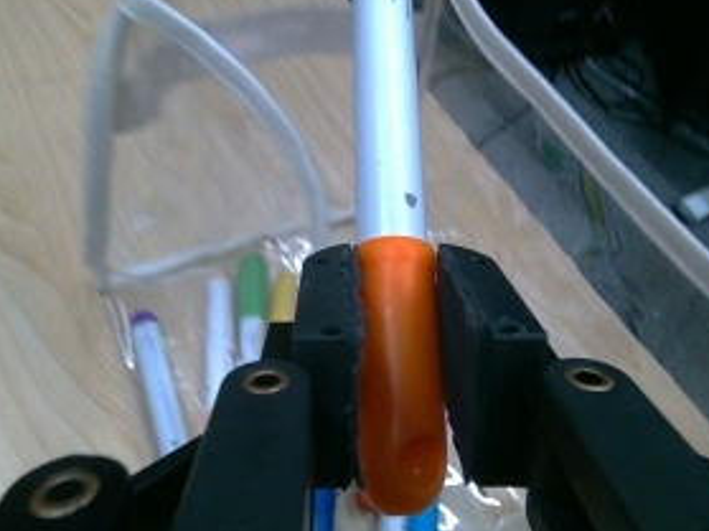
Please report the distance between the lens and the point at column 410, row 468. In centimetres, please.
8.6 cm
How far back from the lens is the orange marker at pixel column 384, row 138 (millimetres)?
113 mm
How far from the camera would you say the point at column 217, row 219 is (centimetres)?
37.4 cm
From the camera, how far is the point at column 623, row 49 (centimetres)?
187.6 cm
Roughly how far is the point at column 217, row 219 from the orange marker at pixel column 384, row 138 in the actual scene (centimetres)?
27.9 cm
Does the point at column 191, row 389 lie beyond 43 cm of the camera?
nope
